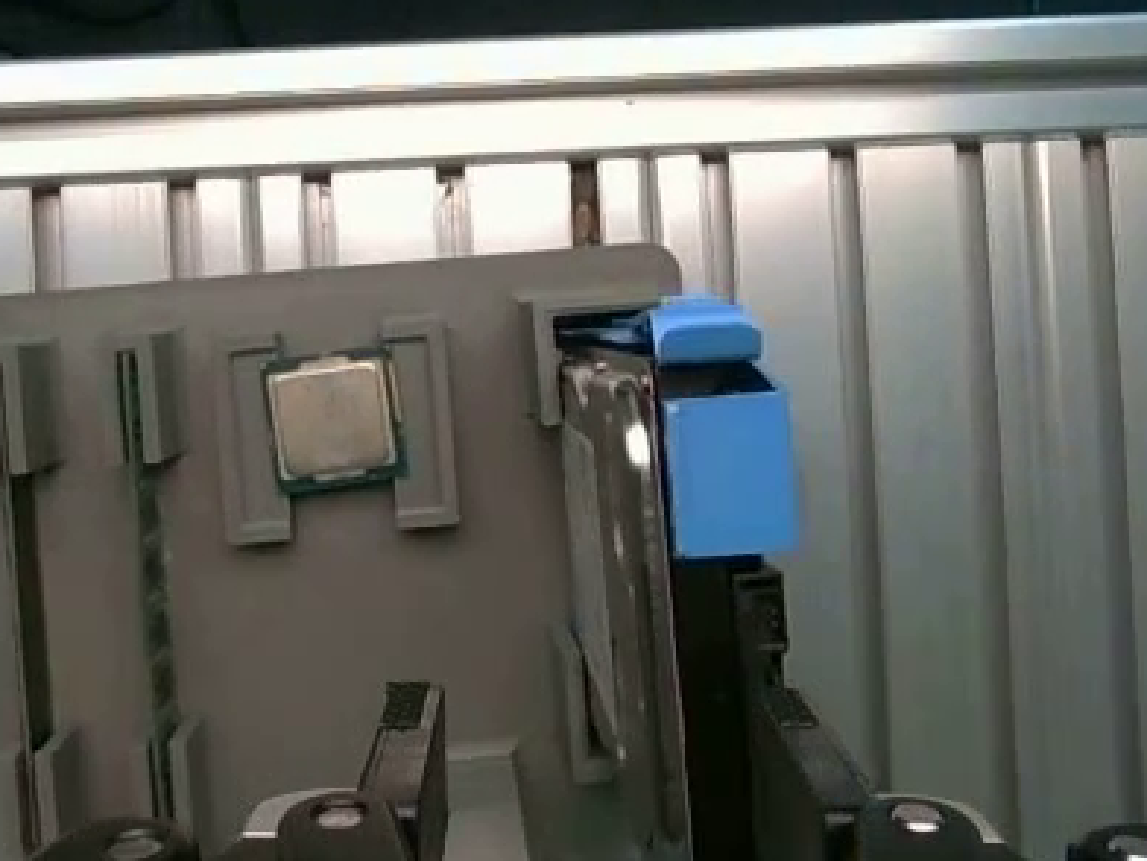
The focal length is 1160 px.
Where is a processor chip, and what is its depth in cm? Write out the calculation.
Location: (332, 405)
Opposite edges: (326, 355), (343, 483)
Size in the image = √((343 − 326)² + (483 − 355)²) = 129 px
Physical size ≈ 3.6 cm
Distance = focal length × physical size / size in the image = 1160 × 3.6 / 129 = 32.4 cm
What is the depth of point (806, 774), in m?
0.130
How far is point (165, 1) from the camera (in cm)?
116.5
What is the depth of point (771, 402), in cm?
18.8
